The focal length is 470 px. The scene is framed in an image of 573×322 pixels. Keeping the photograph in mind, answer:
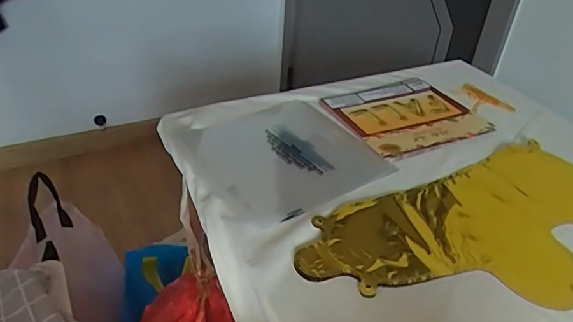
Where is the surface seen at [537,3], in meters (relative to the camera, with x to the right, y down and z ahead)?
(0.528, -0.331, 0.989)

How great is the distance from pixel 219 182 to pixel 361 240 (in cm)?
17.4

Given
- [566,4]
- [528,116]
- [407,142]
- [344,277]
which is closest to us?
[344,277]

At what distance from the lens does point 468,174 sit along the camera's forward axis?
0.593m

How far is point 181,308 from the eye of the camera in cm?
61.0

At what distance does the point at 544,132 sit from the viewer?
692 millimetres

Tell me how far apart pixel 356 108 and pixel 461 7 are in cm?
60.1

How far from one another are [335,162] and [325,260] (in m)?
0.167

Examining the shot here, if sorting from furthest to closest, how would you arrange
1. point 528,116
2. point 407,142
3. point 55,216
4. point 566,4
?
point 55,216 > point 566,4 > point 528,116 > point 407,142

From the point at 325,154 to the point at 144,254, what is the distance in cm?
67.4

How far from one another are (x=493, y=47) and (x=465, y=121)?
44.8cm

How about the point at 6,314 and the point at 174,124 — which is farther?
the point at 6,314

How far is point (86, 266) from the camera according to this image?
3.642ft

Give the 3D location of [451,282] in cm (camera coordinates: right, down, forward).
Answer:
(15.4, 11.4, 44.1)

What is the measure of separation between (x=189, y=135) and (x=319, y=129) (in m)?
0.175

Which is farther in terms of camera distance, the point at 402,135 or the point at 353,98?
the point at 353,98

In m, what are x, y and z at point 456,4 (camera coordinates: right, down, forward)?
(0.413, -0.379, 1.140)

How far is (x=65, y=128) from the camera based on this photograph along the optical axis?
6.417 feet

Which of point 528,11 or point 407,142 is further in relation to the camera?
point 528,11

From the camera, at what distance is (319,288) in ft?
1.398

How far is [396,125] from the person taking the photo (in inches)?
26.13

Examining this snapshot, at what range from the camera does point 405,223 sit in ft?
1.621

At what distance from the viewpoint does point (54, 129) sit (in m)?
1.922
